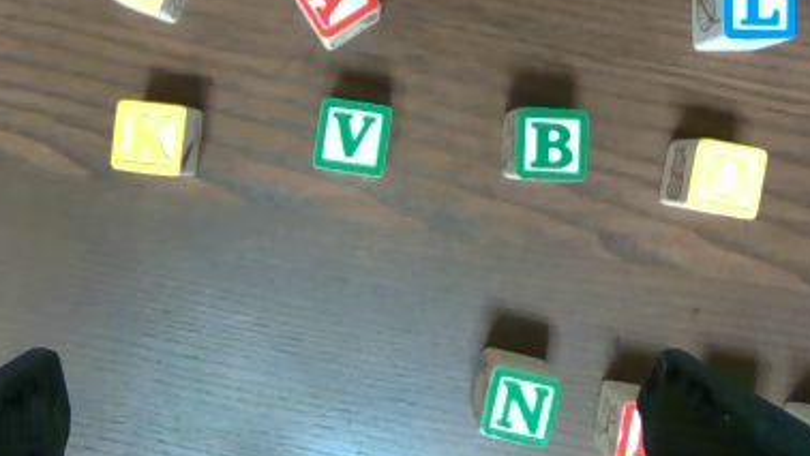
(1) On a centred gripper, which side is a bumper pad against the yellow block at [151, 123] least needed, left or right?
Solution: right
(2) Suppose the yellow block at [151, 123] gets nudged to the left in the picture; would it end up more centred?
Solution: no
